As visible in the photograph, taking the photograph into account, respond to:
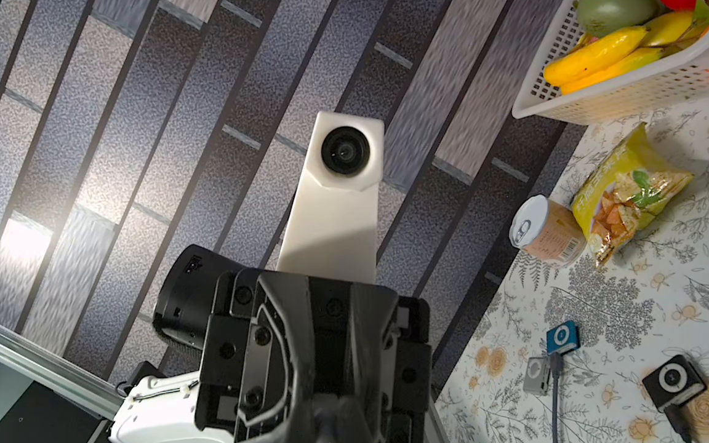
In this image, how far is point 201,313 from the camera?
25.2 cm

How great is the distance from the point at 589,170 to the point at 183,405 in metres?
0.603

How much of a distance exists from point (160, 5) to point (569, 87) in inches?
25.44

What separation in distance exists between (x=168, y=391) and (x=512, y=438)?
41.4 centimetres

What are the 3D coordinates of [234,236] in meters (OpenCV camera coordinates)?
(-0.214, 0.024, 0.718)

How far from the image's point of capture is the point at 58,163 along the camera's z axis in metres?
0.667

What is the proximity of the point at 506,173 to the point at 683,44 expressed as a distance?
29.7cm

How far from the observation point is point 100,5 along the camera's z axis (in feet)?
2.061

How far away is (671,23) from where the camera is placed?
493 millimetres

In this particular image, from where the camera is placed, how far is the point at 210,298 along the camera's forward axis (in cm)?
25.2

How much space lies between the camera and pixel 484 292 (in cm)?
77.5

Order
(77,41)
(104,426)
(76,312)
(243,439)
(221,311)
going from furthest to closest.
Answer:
(76,312) → (77,41) → (104,426) → (221,311) → (243,439)

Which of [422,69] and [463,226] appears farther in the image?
[463,226]

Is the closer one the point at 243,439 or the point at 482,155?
the point at 243,439

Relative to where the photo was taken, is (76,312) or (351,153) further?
(76,312)

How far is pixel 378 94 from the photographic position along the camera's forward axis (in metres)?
0.702

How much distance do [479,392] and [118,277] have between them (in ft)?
2.043

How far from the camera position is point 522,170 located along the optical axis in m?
0.745

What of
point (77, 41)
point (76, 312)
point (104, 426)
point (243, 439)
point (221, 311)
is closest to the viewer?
point (243, 439)

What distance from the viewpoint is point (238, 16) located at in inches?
25.77

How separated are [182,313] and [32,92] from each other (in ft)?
2.100

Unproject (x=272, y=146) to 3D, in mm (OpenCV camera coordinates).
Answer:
(-143, -121, 697)

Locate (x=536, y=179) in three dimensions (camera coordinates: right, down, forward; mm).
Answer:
(315, -71, 749)
